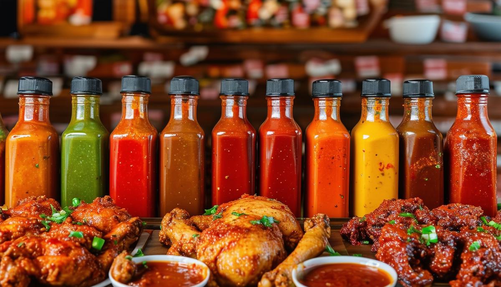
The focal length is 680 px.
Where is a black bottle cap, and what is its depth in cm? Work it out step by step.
Position in the image: (34, 85)
Endpoints: (18, 85), (51, 87)
Span in the image = sqrt((51 - 18)^2 + (87 - 85)^2) = 33 px
True span ≈ 4.1 cm
Distance = focal length * true span / span in the image = 680 * 4.1 / 33 = 84.5 cm
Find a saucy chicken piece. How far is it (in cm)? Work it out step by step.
Position in the image: (383, 217)
Endpoints: (341, 235), (425, 206)
Span in the image = sqrt((425 - 341)^2 + (235 - 206)^2) = 89 px
True span ≈ 10.0 cm
Distance = focal length * true span / span in the image = 680 * 10.0 / 89 = 76.4 cm
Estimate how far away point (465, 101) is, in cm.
81.8
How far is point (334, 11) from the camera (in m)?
1.615
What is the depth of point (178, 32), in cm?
160.4
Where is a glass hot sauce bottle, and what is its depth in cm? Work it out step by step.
Position in the image: (472, 148)
Endpoints: (470, 75), (474, 205)
Span in the image = sqrt((474 - 470)^2 + (205 - 75)^2) = 130 px
True span ≈ 15.7 cm
Distance = focal length * true span / span in the image = 680 * 15.7 / 130 = 82.1 cm
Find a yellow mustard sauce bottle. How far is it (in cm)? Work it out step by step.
Position in the image: (374, 150)
Endpoints: (371, 211), (377, 78)
Span in the image = sqrt((377 - 371)^2 + (211 - 78)^2) = 133 px
True span ≈ 16.3 cm
Distance = focal length * true span / span in the image = 680 * 16.3 / 133 = 83.3 cm
